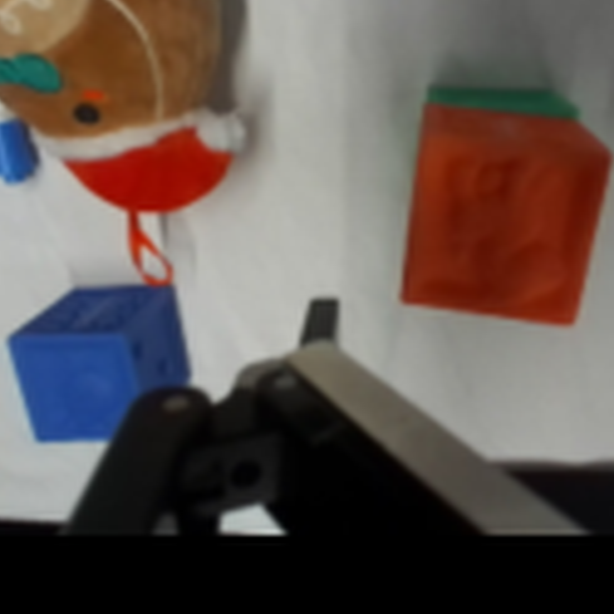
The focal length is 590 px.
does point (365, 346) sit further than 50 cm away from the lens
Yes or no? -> No.
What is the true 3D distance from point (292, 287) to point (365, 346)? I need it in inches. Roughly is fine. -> Around 2 in.
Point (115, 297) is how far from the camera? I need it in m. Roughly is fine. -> Around 0.30 m.
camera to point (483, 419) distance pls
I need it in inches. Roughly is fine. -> Around 12 in.
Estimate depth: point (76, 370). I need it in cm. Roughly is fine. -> Around 28 cm.
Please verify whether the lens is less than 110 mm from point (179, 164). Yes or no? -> No.
